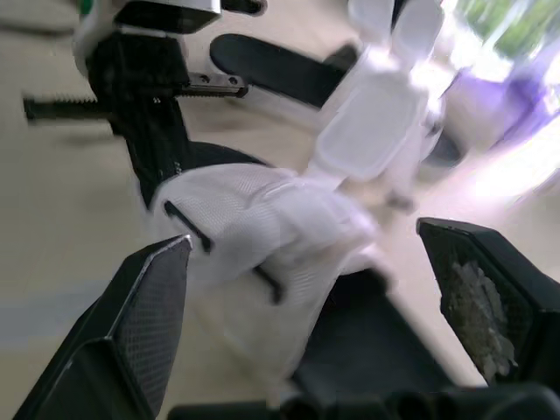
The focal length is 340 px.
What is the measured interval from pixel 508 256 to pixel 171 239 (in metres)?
0.083

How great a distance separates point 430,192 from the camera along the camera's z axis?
289mm

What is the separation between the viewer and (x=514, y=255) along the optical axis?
70 millimetres

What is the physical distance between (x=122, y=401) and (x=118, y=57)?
0.166m

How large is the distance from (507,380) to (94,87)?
0.685ft

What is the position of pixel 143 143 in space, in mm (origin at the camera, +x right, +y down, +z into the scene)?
(-73, -36, 175)

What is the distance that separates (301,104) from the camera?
0.267 meters

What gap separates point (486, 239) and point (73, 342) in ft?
0.281

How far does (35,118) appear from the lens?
0.543 feet

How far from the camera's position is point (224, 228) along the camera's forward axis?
0.134 meters

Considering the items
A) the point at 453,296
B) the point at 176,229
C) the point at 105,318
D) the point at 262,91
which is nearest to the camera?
the point at 105,318

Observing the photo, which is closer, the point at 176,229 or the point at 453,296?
the point at 453,296

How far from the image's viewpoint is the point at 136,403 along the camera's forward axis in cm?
6.4

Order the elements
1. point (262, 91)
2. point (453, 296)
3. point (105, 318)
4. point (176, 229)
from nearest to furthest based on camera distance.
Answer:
point (105, 318) → point (453, 296) → point (176, 229) → point (262, 91)

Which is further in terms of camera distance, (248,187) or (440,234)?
(248,187)

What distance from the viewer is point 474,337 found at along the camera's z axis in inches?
2.93

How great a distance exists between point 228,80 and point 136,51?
0.227ft

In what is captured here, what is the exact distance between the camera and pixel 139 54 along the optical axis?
175 mm

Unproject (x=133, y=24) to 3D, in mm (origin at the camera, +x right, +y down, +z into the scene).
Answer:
(-75, -95, 167)

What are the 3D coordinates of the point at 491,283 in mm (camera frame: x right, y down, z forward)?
(43, 14, 68)

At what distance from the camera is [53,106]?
0.545 feet

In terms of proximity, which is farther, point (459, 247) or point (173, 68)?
point (173, 68)

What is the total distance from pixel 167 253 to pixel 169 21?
142mm
